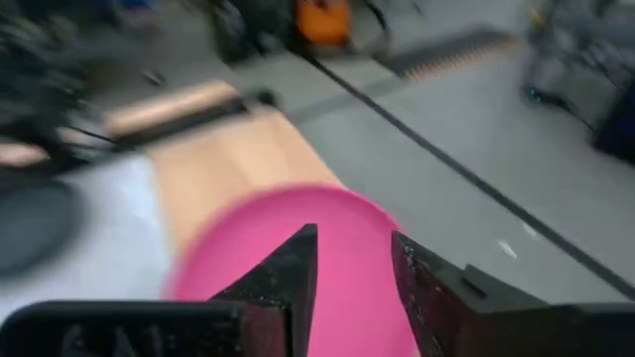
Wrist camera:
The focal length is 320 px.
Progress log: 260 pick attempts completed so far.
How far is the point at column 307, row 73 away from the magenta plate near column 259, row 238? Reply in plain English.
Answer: Roughly 253.6cm in a straight line.
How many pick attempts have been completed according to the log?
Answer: 260 pick attempts have been completed.
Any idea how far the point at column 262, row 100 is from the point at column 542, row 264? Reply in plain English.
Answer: Around 134.4cm, point to point.
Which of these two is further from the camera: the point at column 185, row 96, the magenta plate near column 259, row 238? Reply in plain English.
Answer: It's the point at column 185, row 96.
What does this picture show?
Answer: A black gripper is held over a bright pink, round, plate-like item, with a blurry table and grey floor beyond.
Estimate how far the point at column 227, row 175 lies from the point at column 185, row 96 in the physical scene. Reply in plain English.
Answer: Straight line: 51.3cm.
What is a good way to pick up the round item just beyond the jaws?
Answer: Grasp it by the rim.
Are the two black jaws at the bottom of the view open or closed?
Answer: The jaws are open, with a gap between them.
